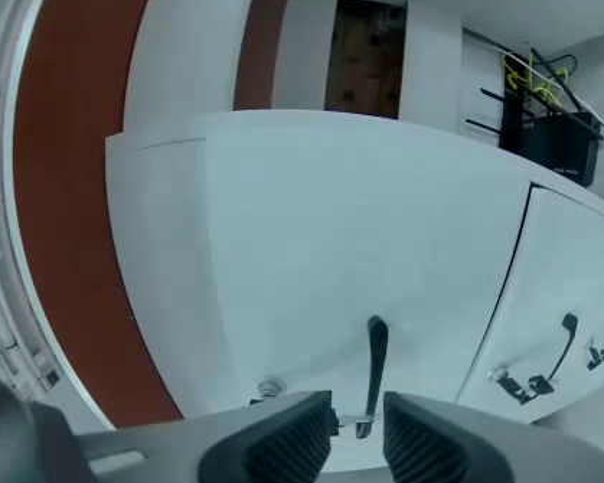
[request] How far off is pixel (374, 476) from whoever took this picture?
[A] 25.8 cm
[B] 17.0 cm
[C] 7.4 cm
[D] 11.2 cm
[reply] A
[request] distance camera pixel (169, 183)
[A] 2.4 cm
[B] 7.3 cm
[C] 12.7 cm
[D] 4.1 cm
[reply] C
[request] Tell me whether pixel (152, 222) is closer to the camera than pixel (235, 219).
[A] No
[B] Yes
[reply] A
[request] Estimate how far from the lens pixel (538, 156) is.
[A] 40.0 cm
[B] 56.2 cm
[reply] A
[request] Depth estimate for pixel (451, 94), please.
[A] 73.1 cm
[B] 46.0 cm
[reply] B
